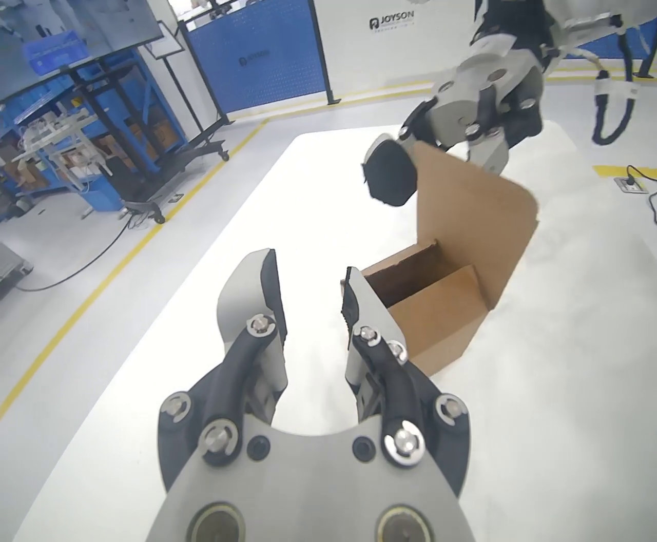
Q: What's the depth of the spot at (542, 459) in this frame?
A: 16.4 centimeters, roughly.
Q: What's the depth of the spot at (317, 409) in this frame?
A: 22.1 centimeters, roughly.
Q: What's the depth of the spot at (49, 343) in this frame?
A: 131.6 centimeters, roughly.
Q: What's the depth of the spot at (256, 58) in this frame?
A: 266.5 centimeters, roughly.
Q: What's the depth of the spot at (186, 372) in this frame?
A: 27.1 centimeters, roughly.
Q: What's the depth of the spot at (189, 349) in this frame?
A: 29.1 centimeters, roughly.
